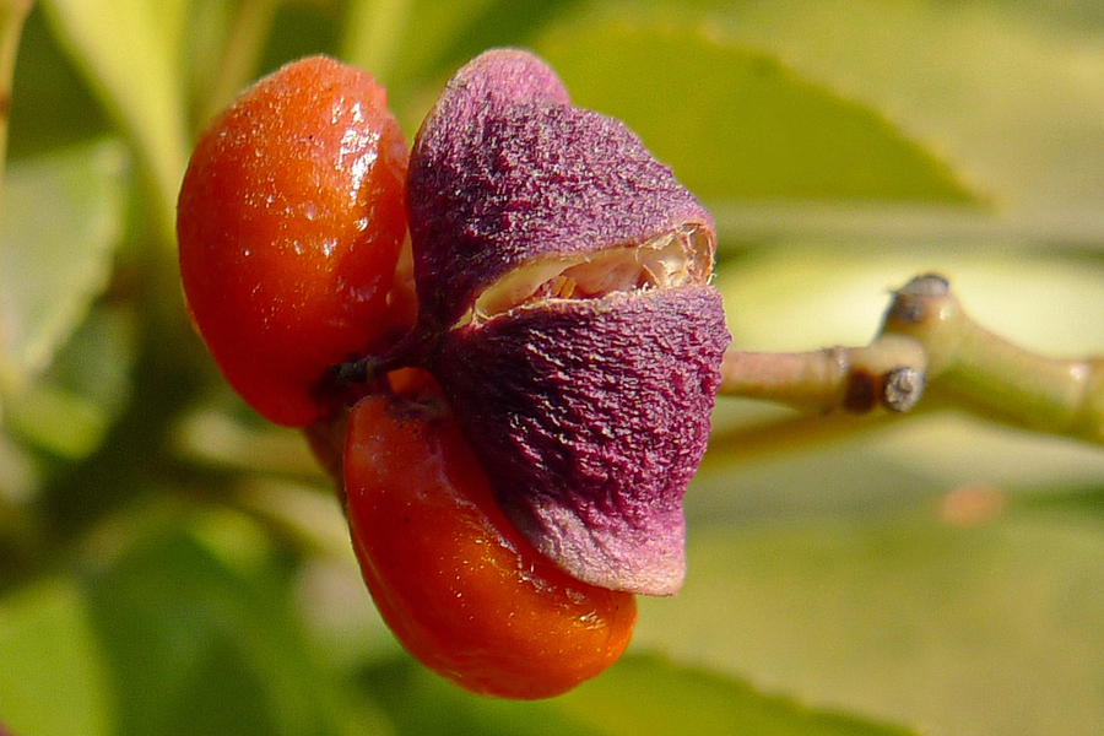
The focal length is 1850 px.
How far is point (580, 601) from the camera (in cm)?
3.6
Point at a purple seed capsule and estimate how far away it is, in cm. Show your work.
Pixel: (566, 318)
Edges: (492, 53), (643, 590)
Apparent size = sqrt((643 - 492)**2 + (590 - 53)**2) = 558 px
Actual size ~ 1.1 cm
Depth = focal length * actual size / apparent size = 1850 * 1.1 / 558 = 3.6 cm
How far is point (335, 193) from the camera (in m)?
0.036
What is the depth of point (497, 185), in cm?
3.5
